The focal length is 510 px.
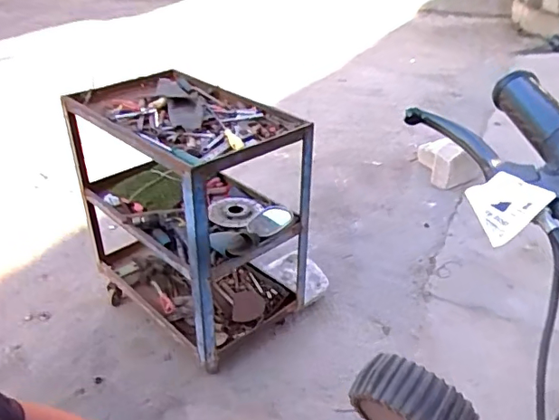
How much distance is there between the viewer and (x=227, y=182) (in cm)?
175.1

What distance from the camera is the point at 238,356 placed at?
1.605 m

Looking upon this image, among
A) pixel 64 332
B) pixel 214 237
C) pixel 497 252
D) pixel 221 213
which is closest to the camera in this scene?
pixel 214 237

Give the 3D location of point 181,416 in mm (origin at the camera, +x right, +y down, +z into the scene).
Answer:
(-276, 581, 1433)

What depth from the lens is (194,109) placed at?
139.5cm

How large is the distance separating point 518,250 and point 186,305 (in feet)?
3.861

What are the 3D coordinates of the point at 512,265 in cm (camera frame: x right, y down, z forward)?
(83.3, 19.9, 182.2)

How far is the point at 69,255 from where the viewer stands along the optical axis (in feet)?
5.675

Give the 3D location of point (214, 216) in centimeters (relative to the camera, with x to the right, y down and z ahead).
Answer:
(-19.5, 2.0, 153.3)

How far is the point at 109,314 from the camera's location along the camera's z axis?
1.714 meters

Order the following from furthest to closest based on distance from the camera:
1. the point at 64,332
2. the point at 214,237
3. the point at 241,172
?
1. the point at 241,172
2. the point at 64,332
3. the point at 214,237

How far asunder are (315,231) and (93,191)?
36.71 inches

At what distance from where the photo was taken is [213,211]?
155.0cm

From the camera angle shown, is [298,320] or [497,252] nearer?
[298,320]

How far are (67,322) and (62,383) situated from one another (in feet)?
0.643

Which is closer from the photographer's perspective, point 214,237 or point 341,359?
point 214,237

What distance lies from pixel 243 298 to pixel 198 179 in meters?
0.648

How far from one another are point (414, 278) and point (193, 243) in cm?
94.2

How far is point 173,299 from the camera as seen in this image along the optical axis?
168.2cm

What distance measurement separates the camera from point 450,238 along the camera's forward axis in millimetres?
2032

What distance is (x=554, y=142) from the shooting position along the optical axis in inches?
14.39

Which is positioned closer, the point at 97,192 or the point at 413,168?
the point at 97,192

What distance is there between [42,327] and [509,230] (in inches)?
69.20
